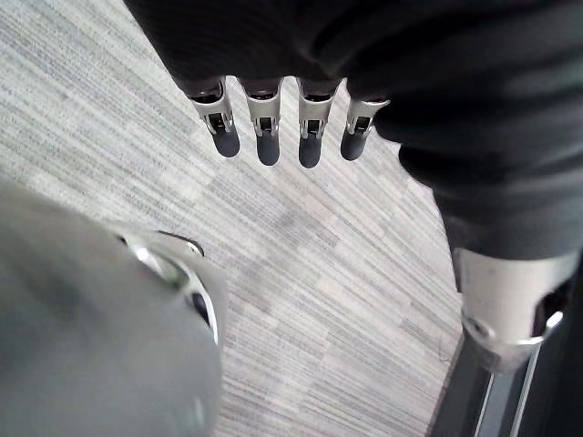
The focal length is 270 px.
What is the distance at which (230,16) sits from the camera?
2.48 inches

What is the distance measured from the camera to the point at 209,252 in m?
0.590

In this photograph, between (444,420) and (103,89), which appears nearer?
(103,89)

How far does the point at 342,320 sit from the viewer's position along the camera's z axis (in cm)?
73.8

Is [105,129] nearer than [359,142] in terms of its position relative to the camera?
No

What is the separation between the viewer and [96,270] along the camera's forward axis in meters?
0.140

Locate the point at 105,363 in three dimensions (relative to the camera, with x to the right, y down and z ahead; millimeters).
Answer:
(-81, 57, 115)

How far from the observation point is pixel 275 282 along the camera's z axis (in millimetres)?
656

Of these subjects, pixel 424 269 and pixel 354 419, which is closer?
pixel 354 419

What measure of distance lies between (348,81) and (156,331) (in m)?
0.149

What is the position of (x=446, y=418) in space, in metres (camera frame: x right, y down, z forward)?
(0.446, 0.581, 0.840)

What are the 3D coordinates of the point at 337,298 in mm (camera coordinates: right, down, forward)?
(101, 189, 734)

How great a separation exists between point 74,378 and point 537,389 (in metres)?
1.162

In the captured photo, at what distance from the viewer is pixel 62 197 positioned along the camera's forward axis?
478 millimetres

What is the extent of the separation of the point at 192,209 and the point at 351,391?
2.014 feet

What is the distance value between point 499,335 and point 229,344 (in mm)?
593

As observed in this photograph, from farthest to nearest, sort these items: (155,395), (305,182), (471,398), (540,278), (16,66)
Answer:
(471,398), (305,182), (16,66), (155,395), (540,278)

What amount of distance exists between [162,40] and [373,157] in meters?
0.791

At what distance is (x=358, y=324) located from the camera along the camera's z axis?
759mm

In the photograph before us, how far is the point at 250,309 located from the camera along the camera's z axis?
2.062 ft

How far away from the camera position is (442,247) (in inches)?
36.52

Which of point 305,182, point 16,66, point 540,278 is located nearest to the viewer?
point 540,278

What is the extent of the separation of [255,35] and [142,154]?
1.833 ft
